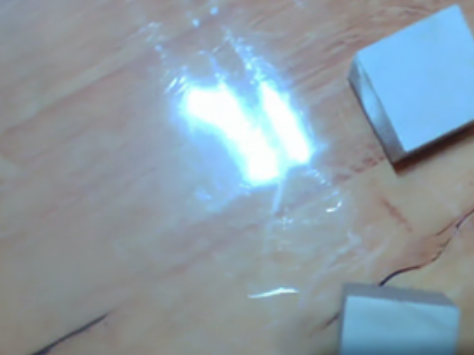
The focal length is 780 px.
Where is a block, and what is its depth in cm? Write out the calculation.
Pixel: (422, 82)
Opposite edges: (398, 31), (449, 133)
Apparent size = √((449 - 398)² + (133 - 31)²) = 114 px
Real size ≈ 4.9 cm
Depth = focal length · real size / apparent size = 780 · 4.9 / 114 = 33.5 cm
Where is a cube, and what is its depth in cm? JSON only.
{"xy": [400, 322], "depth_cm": 34.1}
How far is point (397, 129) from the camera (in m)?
0.338
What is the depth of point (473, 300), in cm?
39.0
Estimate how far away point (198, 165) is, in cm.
38.8
